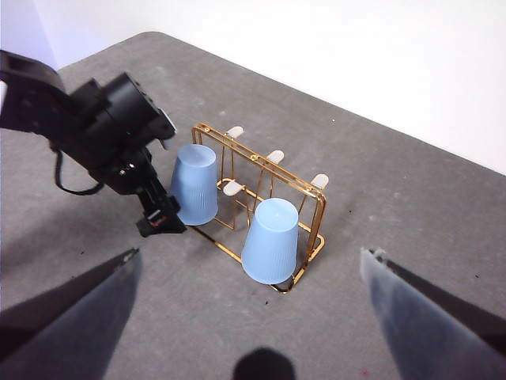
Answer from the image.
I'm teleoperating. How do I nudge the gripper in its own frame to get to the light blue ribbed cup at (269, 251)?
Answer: right 14 mm; down 169 mm; forward 294 mm
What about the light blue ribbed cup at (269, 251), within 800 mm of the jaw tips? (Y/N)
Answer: Y
